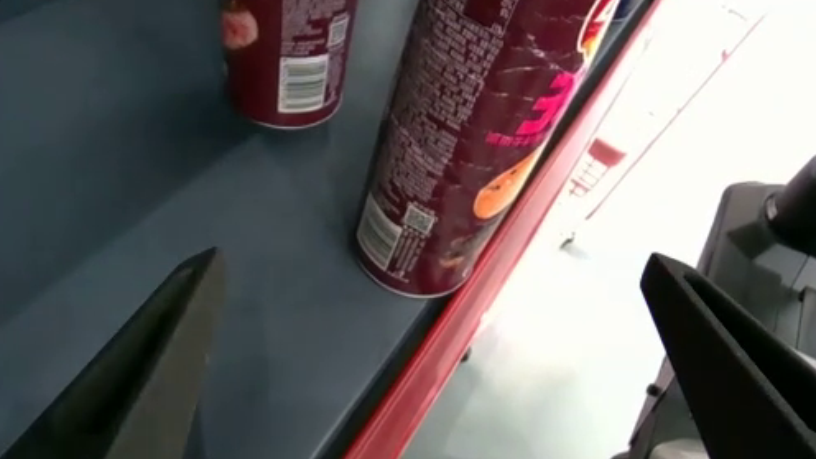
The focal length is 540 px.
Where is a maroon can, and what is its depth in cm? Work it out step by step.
Pixel: (287, 23)
Opposite edges: (227, 58), (346, 58)
Apparent size = 346 - 227 = 119 px
Real size ≈ 5.9 cm
Distance from the camera = focal length * real size / apparent size = 540 * 5.9 / 119 = 26.8 cm
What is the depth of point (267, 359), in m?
0.231
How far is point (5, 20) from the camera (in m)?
0.295
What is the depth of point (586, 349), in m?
1.473
